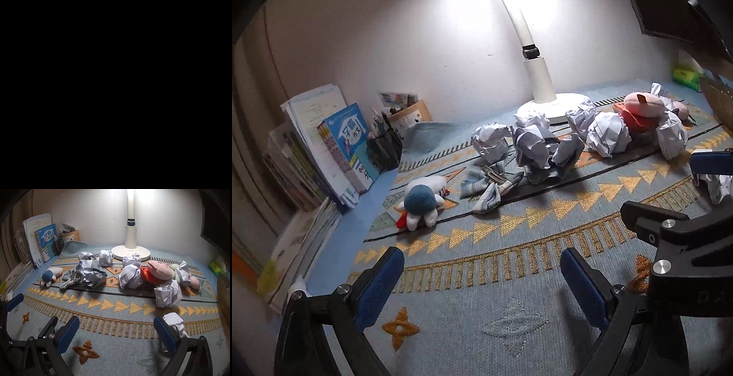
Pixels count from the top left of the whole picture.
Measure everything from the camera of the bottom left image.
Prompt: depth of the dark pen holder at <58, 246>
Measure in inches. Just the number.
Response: 14.5

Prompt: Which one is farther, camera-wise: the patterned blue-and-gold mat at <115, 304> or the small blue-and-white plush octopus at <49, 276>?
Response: small blue-and-white plush octopus

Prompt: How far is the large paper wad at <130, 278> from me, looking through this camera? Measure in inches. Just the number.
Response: 6.4

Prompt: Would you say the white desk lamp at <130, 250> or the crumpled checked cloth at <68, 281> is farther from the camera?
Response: white desk lamp

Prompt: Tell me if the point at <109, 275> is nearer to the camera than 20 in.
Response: Yep.

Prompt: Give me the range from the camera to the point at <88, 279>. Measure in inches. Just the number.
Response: 6.9

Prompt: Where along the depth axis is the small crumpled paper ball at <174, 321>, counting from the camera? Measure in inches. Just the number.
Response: 3.7

